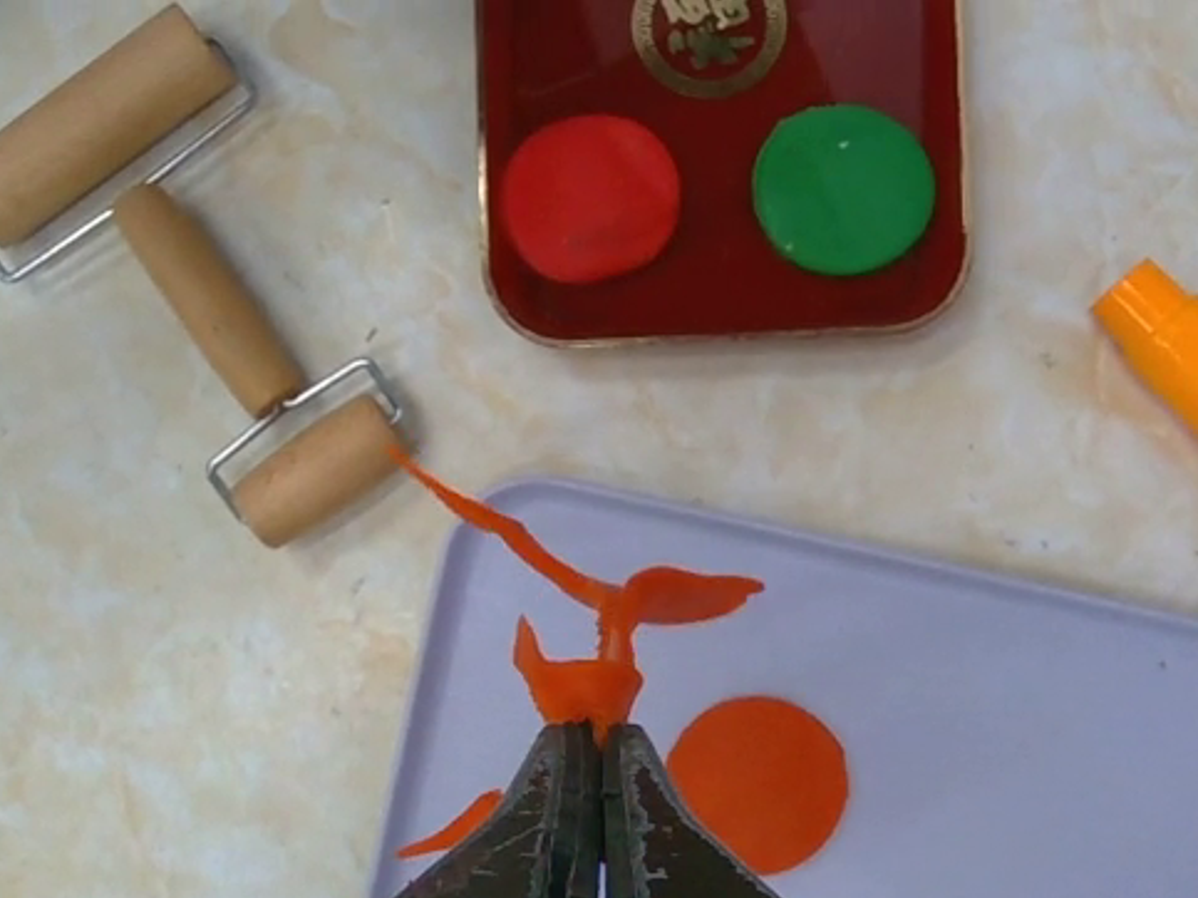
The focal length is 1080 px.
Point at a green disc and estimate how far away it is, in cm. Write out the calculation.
Pixel: (842, 172)
Edges: (755, 189), (933, 189)
Apparent span = 933 - 755 = 178 px
Real span ≈ 6.2 cm
Distance = focal length × real span / apparent span = 1080 × 6.2 / 178 = 37.6 cm
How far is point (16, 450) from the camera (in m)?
0.398
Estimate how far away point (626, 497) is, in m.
0.380
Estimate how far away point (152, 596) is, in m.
0.396
